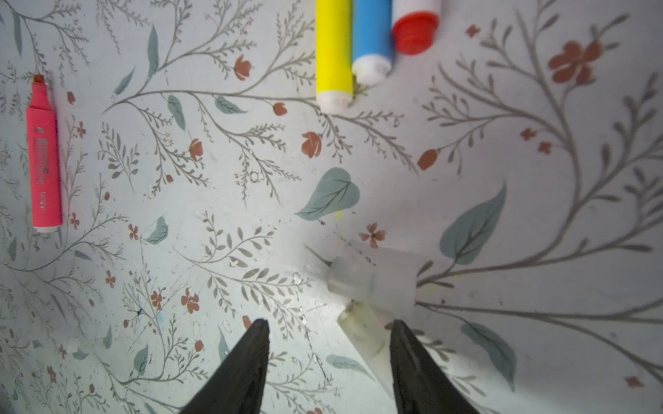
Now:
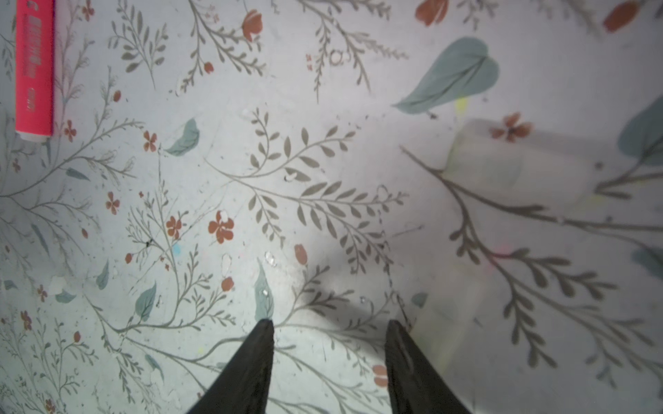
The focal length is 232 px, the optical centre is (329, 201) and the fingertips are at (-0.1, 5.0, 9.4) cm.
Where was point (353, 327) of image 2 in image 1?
[289, 381]
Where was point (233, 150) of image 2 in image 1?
[192, 242]
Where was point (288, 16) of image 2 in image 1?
[219, 144]
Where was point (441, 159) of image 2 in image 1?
[331, 254]
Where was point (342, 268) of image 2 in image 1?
[276, 335]
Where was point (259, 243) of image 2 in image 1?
[217, 314]
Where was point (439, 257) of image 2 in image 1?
[340, 327]
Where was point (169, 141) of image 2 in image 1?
[147, 232]
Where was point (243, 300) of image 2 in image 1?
[211, 358]
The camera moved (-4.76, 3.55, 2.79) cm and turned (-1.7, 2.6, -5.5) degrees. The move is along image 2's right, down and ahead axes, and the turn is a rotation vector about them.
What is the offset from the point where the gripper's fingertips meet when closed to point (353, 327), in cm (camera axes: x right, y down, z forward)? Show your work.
In image 1: (289, 381)
Lens distortion: small
Corrected for the turn = (289, 381) rotated by (1.7, -2.6, 5.5) degrees = (262, 367)
Parallax in x = 262 − 353 = -91 px
Pixels from centre = 262 − 329 = -67 px
Depth = (focal length × move right − pixels from centre × move ahead) ÷ parallax = (232 × (-4.76) − (-67) × 2.79) ÷ (-91) = (-1104.32 − (-186.93)) ÷ (-91) = -917.39 ÷ (-91) = 10.1 cm
Right of the camera ≈ 1.0 cm
Down from the camera ≈ 5.2 cm
Offset = (right, down, depth) − fingertips = (1.0, 5.2, 10.1) − (-0.1, 5.0, 9.4) = (1.1, 0.2, 0.7) cm
Would the fingertips close on that exact spot? yes
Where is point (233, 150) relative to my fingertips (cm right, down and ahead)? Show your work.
In image 1: (192, 242)
Lens distortion: small, but non-square pixels can throw off triangulation
Depth ≈ 11.8 cm
Right of the camera ≈ -4.9 cm
Down from the camera ≈ -2.4 cm
Offset = (right, down, depth) − fingertips = (-4.9, -2.4, 11.8) − (-0.1, 5.0, 9.4) = (-4.8, -7.4, 2.4) cm
Would the fingertips close on that exact spot? no
